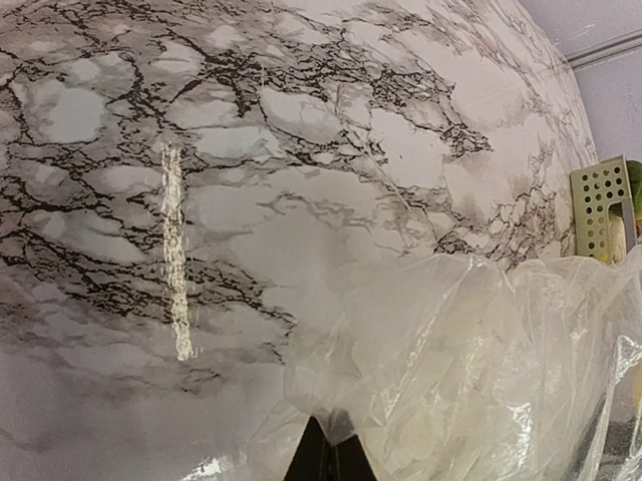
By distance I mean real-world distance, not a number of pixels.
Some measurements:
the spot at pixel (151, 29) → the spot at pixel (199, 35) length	2.0cm
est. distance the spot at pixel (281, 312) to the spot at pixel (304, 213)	3.9cm
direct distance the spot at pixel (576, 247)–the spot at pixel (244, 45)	41.8cm
